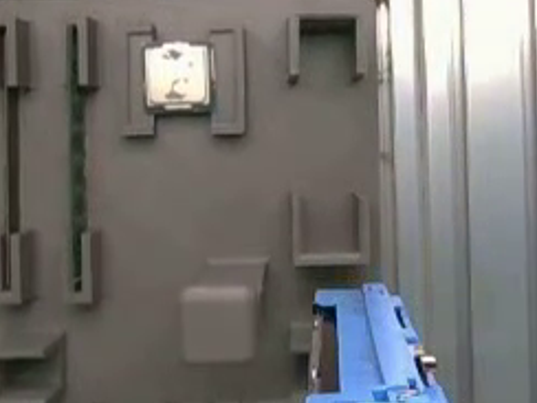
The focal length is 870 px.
- Would an on-camera flash light the small square silver chip at pixel 172,75 more strongly than the disk?
= no
- For a person standing where the camera is and facing the same way, which hand, right or left, is farther from the disk?
= left
- Because of the disk, which side of the frame is the risky lane, right or left?
= right
- If the small square silver chip at pixel 172,75 tows the thin green strip behind it, which way is the pair heading in the image, left or right?
= right
- Towing the disk and the thin green strip away from the lens together, is the disk the trailing one?
= yes
- If the items were listed from top to bottom as they appear in the image, would the small square silver chip at pixel 172,75 come before the thin green strip?
= yes
